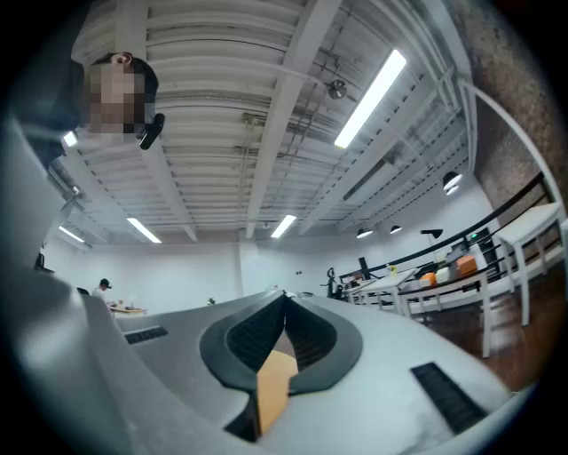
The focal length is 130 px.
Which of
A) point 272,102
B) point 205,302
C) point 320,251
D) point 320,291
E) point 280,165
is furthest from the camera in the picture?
point 320,251

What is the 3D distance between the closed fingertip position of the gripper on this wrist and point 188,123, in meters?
2.018

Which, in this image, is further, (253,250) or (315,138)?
(253,250)

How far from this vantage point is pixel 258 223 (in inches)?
154.51

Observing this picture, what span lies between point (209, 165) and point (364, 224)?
5210 millimetres

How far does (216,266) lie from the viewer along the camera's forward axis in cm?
350.3

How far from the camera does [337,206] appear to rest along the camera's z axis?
12.521 feet

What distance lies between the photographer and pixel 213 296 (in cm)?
313.4

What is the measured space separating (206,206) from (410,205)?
233.27 inches

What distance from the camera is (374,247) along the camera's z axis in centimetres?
444.3

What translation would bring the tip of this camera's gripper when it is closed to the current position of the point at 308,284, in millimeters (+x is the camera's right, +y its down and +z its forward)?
(754, 1951, 4084)

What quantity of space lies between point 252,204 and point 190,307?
3.190 m

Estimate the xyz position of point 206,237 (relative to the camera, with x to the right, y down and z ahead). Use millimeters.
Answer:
(-2355, 403, 3644)

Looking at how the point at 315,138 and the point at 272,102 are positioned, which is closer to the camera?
the point at 272,102

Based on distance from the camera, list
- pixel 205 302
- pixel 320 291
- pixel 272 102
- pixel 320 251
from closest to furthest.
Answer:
pixel 272 102 → pixel 205 302 → pixel 320 291 → pixel 320 251

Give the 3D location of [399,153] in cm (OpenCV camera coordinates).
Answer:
(236.6, -147.0, 210.3)

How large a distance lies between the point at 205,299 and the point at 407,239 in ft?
21.223

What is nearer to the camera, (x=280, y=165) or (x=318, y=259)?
(x=280, y=165)

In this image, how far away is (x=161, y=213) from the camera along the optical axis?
248.5 cm

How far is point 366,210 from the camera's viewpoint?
3.812 m

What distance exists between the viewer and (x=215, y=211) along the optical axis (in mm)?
2921

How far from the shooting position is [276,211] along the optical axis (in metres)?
3.495

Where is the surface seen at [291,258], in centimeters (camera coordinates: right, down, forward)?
(19.2, 113.6, 440.8)

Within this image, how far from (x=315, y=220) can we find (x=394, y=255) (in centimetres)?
328.8

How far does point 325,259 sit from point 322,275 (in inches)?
22.87

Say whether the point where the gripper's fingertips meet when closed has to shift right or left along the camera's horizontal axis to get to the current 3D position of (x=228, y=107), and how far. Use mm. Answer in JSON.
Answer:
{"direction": "left", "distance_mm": 642}

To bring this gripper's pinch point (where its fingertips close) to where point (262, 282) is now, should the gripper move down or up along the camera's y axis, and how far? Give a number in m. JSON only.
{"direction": "down", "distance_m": 1.600}
